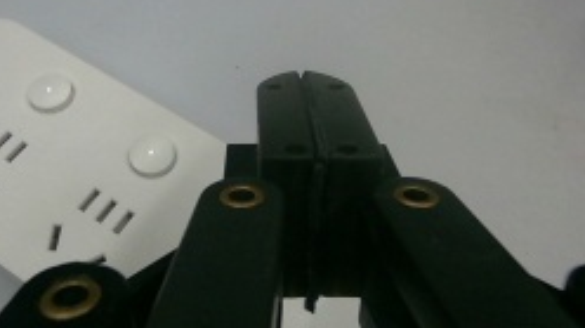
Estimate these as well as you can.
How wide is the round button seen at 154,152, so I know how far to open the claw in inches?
0.6 inches or so.
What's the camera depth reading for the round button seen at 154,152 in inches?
Depth: 6.3 inches.
